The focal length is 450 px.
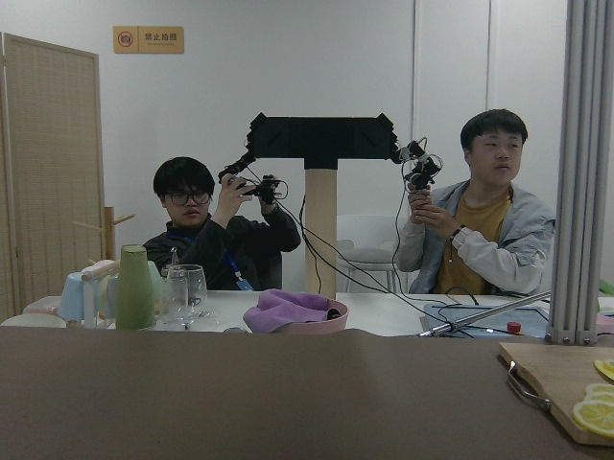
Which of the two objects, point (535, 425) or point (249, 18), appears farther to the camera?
point (249, 18)

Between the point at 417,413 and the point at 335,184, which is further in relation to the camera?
the point at 335,184

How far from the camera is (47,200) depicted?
195.3cm

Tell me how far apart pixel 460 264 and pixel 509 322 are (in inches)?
17.67

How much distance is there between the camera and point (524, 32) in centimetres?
252.5

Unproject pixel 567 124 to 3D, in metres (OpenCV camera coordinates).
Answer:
(0.395, -0.165, 0.676)

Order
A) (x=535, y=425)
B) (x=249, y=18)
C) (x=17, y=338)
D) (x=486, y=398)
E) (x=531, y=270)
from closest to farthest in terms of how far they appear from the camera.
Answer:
(x=535, y=425) → (x=486, y=398) → (x=17, y=338) → (x=531, y=270) → (x=249, y=18)

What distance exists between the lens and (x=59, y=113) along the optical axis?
1.970 meters

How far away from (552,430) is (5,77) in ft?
7.036

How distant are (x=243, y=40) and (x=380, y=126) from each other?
63.10 inches

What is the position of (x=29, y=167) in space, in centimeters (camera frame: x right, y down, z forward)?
(-117.7, -27.7, 188.1)

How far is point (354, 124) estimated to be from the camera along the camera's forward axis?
1.290m

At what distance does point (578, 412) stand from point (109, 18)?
289.1 centimetres

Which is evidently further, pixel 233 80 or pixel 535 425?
pixel 233 80

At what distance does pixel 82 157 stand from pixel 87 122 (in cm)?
16.9

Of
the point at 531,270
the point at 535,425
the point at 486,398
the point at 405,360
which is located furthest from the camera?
the point at 531,270

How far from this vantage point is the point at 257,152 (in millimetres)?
1316

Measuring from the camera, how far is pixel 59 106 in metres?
1.965

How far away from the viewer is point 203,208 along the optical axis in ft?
5.059

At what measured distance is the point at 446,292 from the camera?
4.643ft

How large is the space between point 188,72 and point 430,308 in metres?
2.059

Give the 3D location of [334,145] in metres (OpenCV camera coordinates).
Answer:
(0.078, -0.255, 1.300)

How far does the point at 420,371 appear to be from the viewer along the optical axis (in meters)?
0.610
